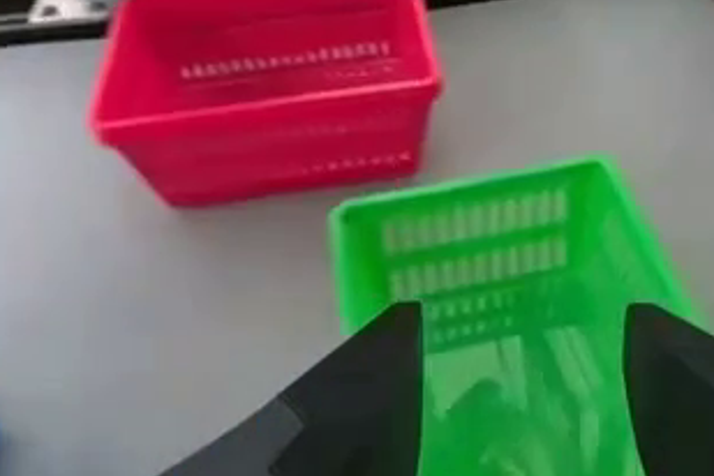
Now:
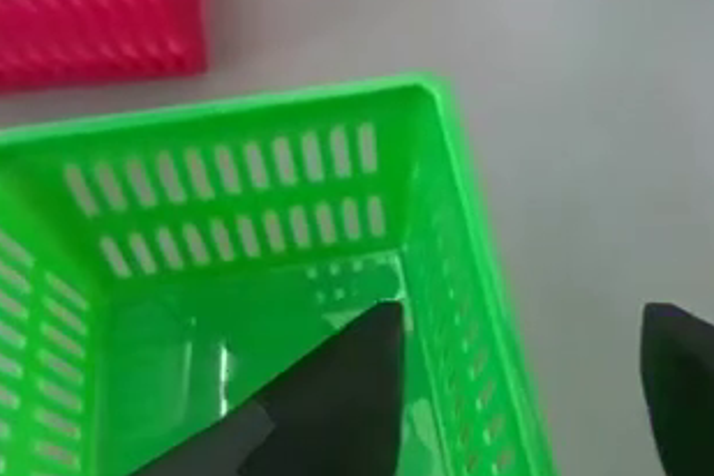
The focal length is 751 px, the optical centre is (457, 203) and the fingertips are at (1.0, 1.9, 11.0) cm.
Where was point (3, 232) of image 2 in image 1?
[354, 263]
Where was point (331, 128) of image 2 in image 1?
[540, 192]
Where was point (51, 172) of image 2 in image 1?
[374, 226]
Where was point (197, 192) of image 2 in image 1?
[455, 237]
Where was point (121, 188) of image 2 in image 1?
[411, 235]
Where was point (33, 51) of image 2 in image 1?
[316, 163]
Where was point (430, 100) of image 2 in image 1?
[604, 171]
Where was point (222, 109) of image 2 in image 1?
[477, 181]
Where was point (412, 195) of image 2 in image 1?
[586, 235]
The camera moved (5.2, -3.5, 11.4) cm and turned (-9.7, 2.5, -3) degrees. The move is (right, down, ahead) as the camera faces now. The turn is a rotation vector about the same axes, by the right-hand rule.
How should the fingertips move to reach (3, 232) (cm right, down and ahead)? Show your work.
Same point in image 1: (354, 263)
Lens distortion: small
Corrected for the turn = (354, 263) rotated by (9.7, -2.5, 3) degrees = (320, 129)
Parallax in x = 320 - 3 = 317 px
Pixels from centre = 320 - 457 = -137 px
Depth = (focal length × move right - pixels from centre × move ahead) / parallax = (751 × 5.2 - (-137) × 11.4) / 317 = (3905.2 - (-1561.8)) / 317 = 5467 / 317 = 17.2 cm
Right of the camera = (x - centre x) × depth / focal length = (3 - 457) × 17.2 / 751 = -10.4 cm
Down from the camera = (y - centre y) × depth / focal length = (232 - 203) × 17.2 / 751 = 0.7 cm
Offset = (right, down, depth) - fingertips = (-10.4, 0.7, 17.2) - (1.0, 1.9, 11.0) = (-11.4, -1.2, 6.2) cm
Between the fingers? no
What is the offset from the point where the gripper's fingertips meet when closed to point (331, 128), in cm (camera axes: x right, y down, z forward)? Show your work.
Same point in image 1: (540, 192)
Lens distortion: small
Corrected for the turn = (540, 192) rotated by (9.7, -2.5, 3) degrees = (512, 67)
Parallax in x = 512 - 331 = 181 px
Pixels from centre = 512 - 457 = 55 px
Depth = (focal length × move right - pixels from centre × move ahead) / parallax = (751 × 5.2 - 55 × 11.4) / 181 = (3905.2 - 627) / 181 = 3278.2 / 181 = 18.1 cm
Right of the camera = (x - centre x) × depth / focal length = (331 - 457) × 18.1 / 751 = -3.0 cm
Down from the camera = (y - centre y) × depth / focal length = (128 - 203) × 18.1 / 751 = -1.8 cm
Offset = (right, down, depth) - fingertips = (-3.0, -1.8, 18.1) - (1.0, 1.9, 11.0) = (-4.0, -3.7, 7.1) cm
Between the fingers? no
